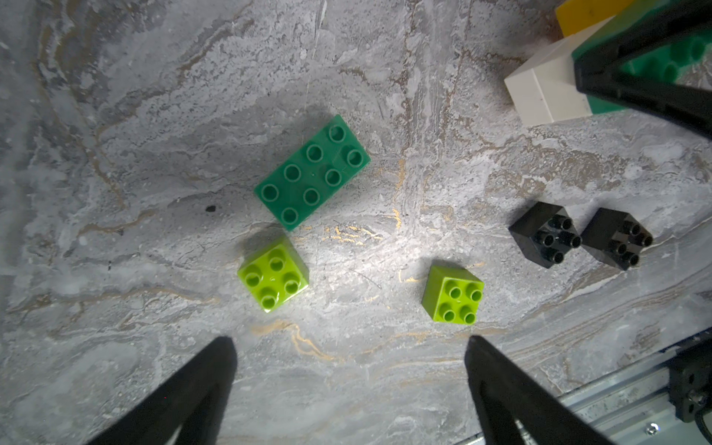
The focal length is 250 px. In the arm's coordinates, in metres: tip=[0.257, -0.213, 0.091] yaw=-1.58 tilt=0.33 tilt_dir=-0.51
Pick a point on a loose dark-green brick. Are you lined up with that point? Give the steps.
Loose dark-green brick: pixel (312, 173)
Where the gripper would land: (332, 270)
Gap right in the picture ~ -0.012 m
Gap up in the picture ~ 0.063 m
Picture right, in the arm's axes = (cos(yaw), sin(yaw)) = (cos(-1.58), sin(-1.58)) = (-0.009, -1.000)
Picture up, in the arm's axes = (-sin(yaw), cos(yaw)) = (1.000, -0.009)
Move = gap right * picture right + gap up * picture up = -0.012 * (-0.009, -1.000) + 0.063 * (1.000, -0.009) = (0.063, 0.011) m
New position = tip + move = (0.257, -0.213) + (0.063, 0.011) = (0.320, -0.202) m
Distance to move = sqrt(0.063**2 + 0.011**2) = 0.064 m
Lined up (within 0.02 m)? 0.064 >= 0.02, so no
